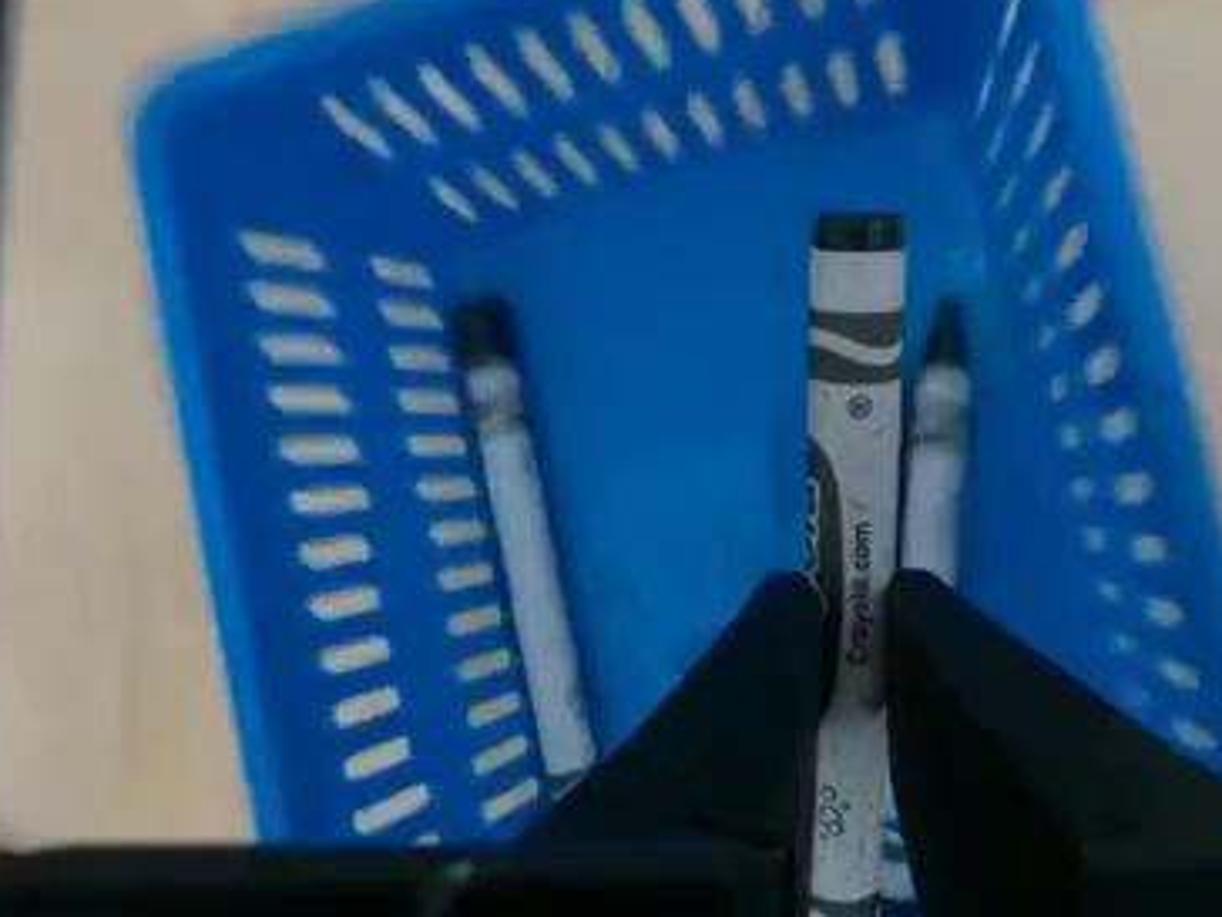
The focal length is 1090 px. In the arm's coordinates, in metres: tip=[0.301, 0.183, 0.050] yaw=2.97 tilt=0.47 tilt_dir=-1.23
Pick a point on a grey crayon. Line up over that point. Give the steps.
Grey crayon: pixel (851, 455)
Going straight down, the gripper lands at: (926, 566)
Offset right in the image ≈ 0.000 m
Offset up in the image ≈ 0.015 m
Image right, in the arm's axes = (cos(yaw), sin(yaw)) = (cos(2.97), sin(2.97)) = (-0.985, 0.171)
Image up, in the arm's axes = (-sin(yaw), cos(yaw)) = (-0.171, -0.985)
Move = offset right × image right + offset up × image up = 0.000 × (-0.985, 0.171) + 0.015 × (-0.171, -0.985) = (-0.003, -0.015) m
Target = tip + move = (0.301, 0.183) + (-0.003, -0.015) = (0.298, 0.168) m
Distance to move = √((-0.003)² + (-0.015)²) = 0.015 m
Lined up already (within 0.02 m)? 0.015 < 0.02, so yes
